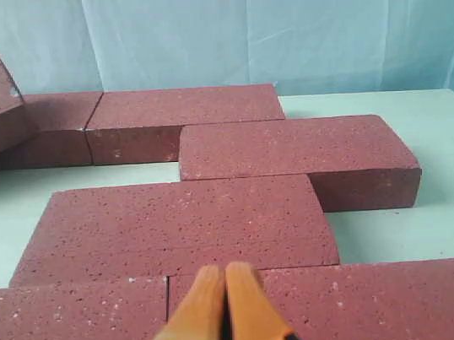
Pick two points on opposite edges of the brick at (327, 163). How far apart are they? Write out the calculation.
Actual size ≈ 23.1 cm
Opposite edges: (181, 172), (416, 159)
Apparent size = √((416 − 181)² + (172 − 159)²) = 235 px
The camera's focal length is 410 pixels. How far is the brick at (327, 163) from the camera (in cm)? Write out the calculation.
Distance from the camera = focal length × actual size ÷ apparent size = 410 × 23.1 ÷ 235 = 40.3 cm
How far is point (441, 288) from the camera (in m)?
0.273
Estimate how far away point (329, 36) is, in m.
0.635
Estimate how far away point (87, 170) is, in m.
0.508
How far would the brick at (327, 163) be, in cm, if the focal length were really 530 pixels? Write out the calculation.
Distance from the camera = focal length × actual size ÷ apparent size = 530 × 23.1 ÷ 235 = 52.1 cm
